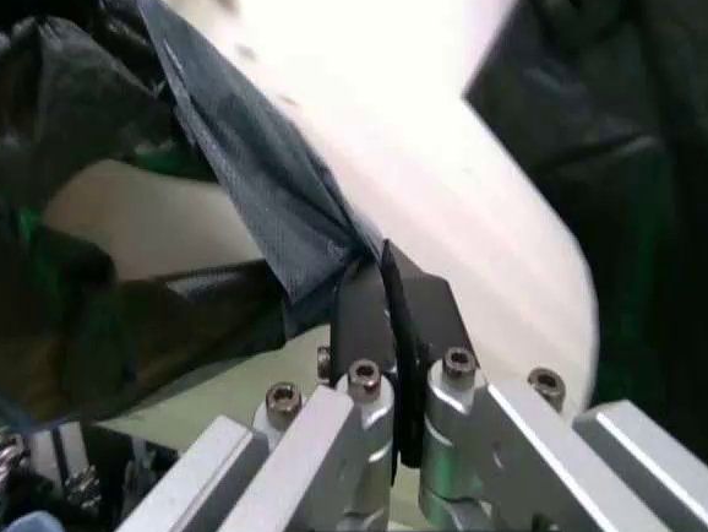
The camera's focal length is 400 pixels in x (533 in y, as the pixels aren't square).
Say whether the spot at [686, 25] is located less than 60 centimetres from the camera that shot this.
yes
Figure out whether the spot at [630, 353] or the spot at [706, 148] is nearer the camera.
spot at [706, 148]
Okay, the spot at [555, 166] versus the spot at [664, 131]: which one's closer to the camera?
spot at [664, 131]
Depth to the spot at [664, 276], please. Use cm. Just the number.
29
